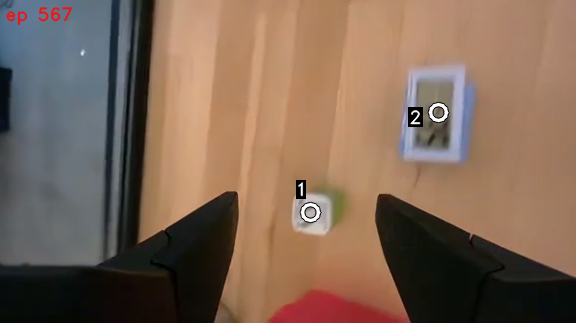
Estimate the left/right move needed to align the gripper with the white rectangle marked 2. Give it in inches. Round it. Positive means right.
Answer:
4
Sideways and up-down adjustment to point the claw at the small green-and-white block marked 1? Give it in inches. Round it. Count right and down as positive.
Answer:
1, 3
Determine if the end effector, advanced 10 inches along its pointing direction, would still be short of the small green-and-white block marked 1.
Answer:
No.
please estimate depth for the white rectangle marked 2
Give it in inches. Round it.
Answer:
8
